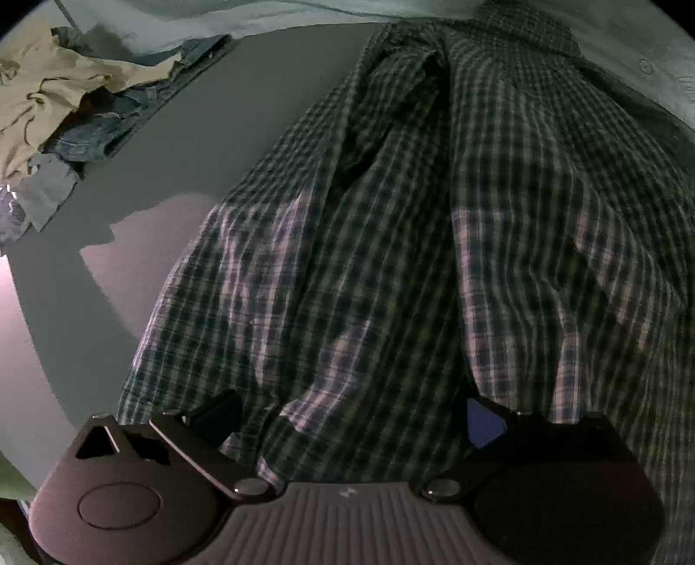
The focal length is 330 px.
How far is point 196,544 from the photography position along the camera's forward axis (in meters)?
0.041

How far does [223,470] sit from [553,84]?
437mm

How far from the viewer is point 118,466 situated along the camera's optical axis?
5.7 centimetres

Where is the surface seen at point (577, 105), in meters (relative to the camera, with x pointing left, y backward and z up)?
(-0.250, -0.226, 0.224)

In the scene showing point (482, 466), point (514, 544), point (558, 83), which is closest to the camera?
point (514, 544)

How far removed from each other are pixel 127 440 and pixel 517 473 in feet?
0.326

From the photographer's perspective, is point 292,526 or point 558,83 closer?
point 292,526

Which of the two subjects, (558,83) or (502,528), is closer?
(502,528)

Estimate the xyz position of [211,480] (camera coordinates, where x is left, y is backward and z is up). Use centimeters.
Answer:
(3.0, -6.2, -3.8)

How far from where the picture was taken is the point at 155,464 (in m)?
0.061

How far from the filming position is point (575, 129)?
21.6 cm

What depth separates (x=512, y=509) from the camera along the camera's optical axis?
4.8 cm

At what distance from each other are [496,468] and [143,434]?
9.6 centimetres

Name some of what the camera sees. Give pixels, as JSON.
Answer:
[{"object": "dark checked shirt", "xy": [413, 217]}, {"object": "white sheet", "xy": [195, 17]}, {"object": "grey table", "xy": [226, 121]}]

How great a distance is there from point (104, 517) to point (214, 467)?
3.1 cm

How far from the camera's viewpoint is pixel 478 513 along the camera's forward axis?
0.049 metres

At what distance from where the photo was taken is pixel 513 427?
8.4 cm

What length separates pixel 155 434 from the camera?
0.258ft
